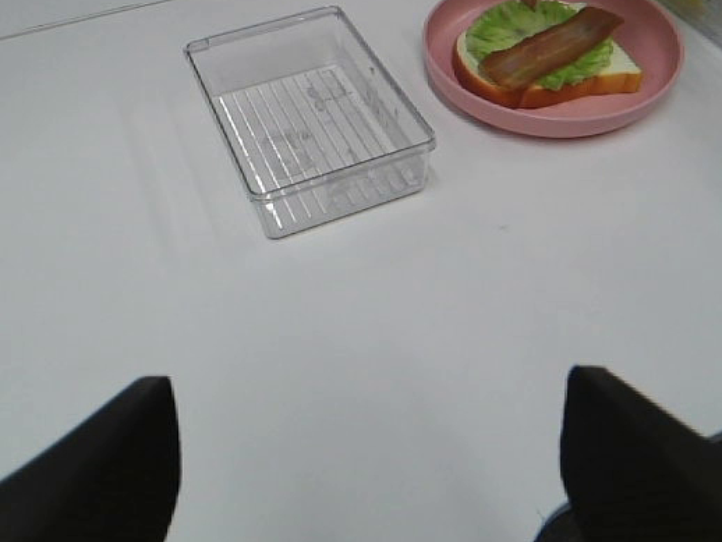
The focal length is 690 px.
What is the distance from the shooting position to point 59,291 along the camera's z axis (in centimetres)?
45.3

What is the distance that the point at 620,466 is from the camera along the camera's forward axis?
0.10 metres

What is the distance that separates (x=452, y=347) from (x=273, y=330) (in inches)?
4.33

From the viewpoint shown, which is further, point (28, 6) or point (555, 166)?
point (28, 6)

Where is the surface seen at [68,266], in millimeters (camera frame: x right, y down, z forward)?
(-196, -3, 466)

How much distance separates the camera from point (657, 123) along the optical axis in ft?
1.76

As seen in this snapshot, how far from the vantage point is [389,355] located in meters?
0.41

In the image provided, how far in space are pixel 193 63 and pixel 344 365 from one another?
279 mm

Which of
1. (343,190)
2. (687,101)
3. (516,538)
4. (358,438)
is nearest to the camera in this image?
(516,538)

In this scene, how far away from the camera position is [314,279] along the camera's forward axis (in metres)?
0.45

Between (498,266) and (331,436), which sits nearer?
(331,436)

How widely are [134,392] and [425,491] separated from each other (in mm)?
281

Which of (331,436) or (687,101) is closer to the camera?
(331,436)

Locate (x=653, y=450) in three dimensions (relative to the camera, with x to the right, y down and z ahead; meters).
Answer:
(0.038, 0.023, 0.090)

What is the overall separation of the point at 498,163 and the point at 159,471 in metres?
0.44

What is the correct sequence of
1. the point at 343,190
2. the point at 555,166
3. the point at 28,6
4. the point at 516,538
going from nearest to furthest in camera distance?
1. the point at 516,538
2. the point at 343,190
3. the point at 555,166
4. the point at 28,6

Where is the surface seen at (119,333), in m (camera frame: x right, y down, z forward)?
(-0.150, 0.039, 0.432)

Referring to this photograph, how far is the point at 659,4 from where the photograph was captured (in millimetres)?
636

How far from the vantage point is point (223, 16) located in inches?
25.55

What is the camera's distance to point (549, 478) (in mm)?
367

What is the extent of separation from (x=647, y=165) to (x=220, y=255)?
317 millimetres

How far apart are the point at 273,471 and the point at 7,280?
22.9cm

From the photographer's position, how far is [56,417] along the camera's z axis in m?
0.40
